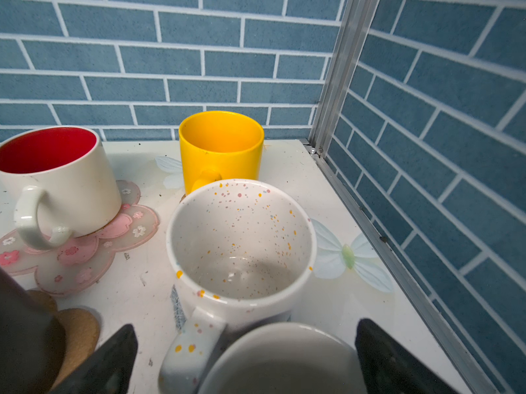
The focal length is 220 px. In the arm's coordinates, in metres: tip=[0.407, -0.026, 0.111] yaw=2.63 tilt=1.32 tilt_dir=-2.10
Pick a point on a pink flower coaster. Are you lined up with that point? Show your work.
Pink flower coaster: at (82, 263)
Going straight down, the gripper lands at: (233, 390)
Offset right in the picture ≈ -0.153 m
Offset up in the picture ≈ 0.091 m
Picture right, in the arm's axes = (cos(yaw), sin(yaw)) = (cos(2.63), sin(2.63)) = (-0.872, 0.490)
Picture up, in the arm's axes = (-sin(yaw), cos(yaw)) = (-0.490, -0.872)
Move = offset right · picture right + offset up · picture up = -0.153 · (-0.872, 0.490) + 0.091 · (-0.490, -0.872) = (0.089, -0.154) m
New position = tip + move = (0.407, -0.026) + (0.089, -0.154) = (0.496, -0.180) m
Distance to move = √(0.089² + (-0.154)²) = 0.178 m
Lined up (within 0.02 m)? 0.178 ≥ 0.02, so no
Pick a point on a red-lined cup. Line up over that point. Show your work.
Red-lined cup: at (59, 184)
Going straight down, the gripper lands at: (233, 390)
Offset right in the picture ≈ -0.158 m
Offset up in the picture ≈ 0.116 m
Picture right, in the arm's axes = (cos(yaw), sin(yaw)) = (cos(2.63), sin(2.63)) = (-0.872, 0.490)
Picture up, in the arm's axes = (-sin(yaw), cos(yaw)) = (-0.490, -0.872)
Move = offset right · picture right + offset up · picture up = -0.158 · (-0.872, 0.490) + 0.116 · (-0.490, -0.872) = (0.081, -0.179) m
New position = tip + move = (0.407, -0.026) + (0.081, -0.179) = (0.488, -0.205) m
Distance to move = √(0.081² + (-0.179)²) = 0.196 m
Lined up before the move (within 0.02 m)? 0.196 ≥ 0.02, so no
